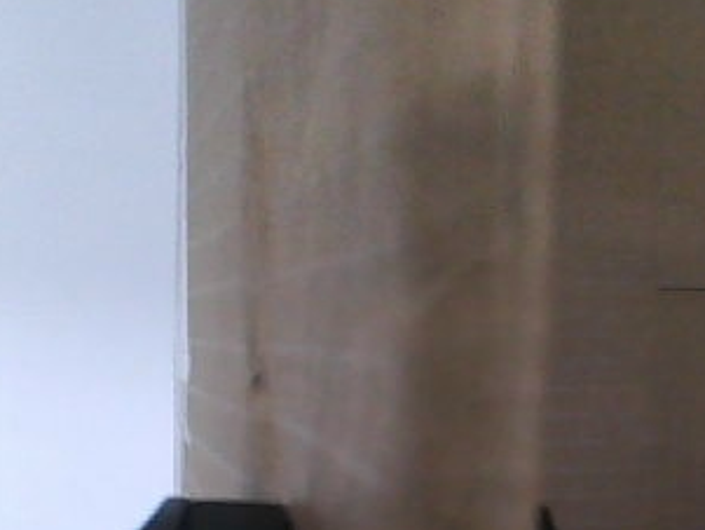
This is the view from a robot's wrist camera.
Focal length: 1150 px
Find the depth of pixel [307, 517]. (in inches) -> 4.1
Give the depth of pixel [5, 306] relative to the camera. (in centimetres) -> 52.5
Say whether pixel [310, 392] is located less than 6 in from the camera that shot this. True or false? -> True.
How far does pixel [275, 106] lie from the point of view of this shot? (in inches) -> 5.3
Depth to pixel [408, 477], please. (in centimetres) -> 7.8
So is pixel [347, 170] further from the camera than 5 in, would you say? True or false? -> False.
